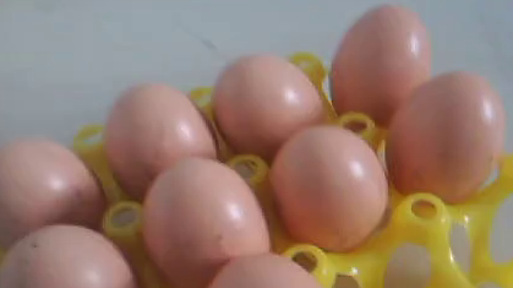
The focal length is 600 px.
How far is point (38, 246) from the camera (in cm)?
18.7
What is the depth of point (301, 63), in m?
0.258
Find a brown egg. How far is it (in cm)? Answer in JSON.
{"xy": [382, 56], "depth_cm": 23.4}
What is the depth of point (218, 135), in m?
0.242
